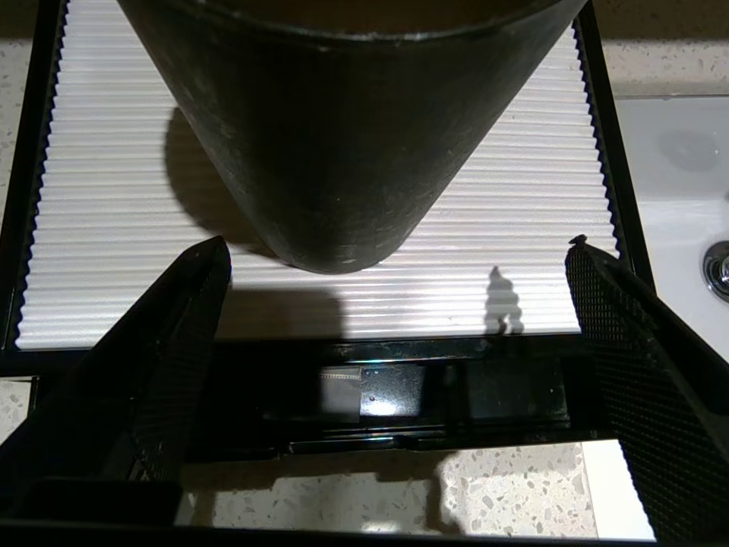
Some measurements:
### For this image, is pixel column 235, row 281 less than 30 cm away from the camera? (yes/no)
Yes

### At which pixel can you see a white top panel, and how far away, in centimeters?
column 517, row 191, 18 cm

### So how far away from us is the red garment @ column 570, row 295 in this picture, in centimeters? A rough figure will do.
No red garment in view

